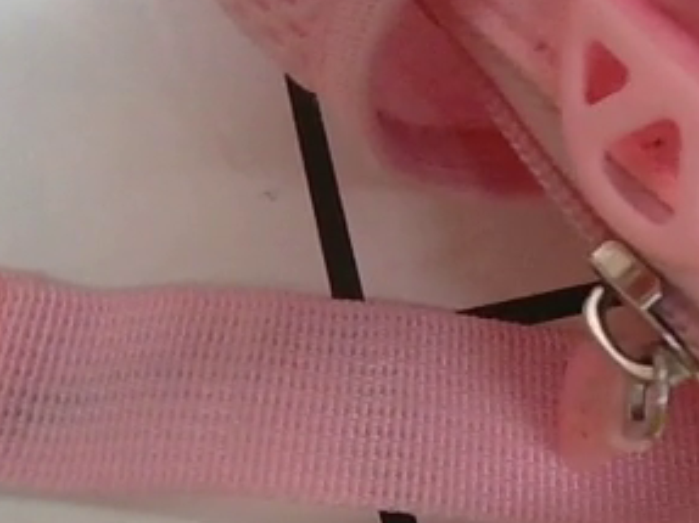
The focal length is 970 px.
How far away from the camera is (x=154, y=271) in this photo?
12.6 cm

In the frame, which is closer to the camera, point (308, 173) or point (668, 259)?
point (668, 259)

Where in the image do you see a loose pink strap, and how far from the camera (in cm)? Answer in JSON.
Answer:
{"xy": [222, 385], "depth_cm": 11.6}

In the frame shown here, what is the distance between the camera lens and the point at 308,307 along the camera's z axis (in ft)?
0.39

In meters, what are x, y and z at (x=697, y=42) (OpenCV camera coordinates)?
(0.025, -0.016, 0.067)

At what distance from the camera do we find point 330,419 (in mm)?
113

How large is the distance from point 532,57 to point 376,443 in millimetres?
51

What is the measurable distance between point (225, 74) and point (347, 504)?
6.6 centimetres

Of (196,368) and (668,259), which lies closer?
(668,259)

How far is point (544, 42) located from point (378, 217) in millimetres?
52

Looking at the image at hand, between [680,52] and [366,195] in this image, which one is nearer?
[680,52]

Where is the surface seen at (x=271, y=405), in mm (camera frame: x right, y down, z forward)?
(-9, 17, 114)

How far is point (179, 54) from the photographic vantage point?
14.4cm

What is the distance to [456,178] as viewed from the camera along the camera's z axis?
0.321 feet

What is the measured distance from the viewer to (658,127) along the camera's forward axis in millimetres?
69

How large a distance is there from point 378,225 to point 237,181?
0.067 feet

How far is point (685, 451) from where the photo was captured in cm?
10.7

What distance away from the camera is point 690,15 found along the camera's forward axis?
6.8 cm
